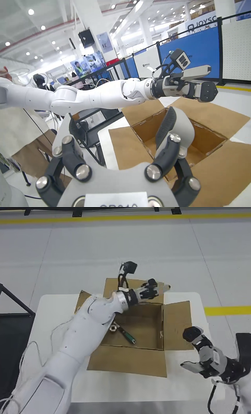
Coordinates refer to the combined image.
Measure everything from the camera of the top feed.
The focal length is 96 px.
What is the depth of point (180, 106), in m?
0.476
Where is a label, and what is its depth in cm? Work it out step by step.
Pixel: (117, 200)
Edge pixels: (85, 199), (147, 199)
Size in the image = 147 − 85 = 62 px
True size ≈ 3.5 cm
Distance = focal length × true size ÷ size in the image = 96 × 3.5 ÷ 62 = 5.4 cm
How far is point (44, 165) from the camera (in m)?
0.711
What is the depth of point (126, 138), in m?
0.428
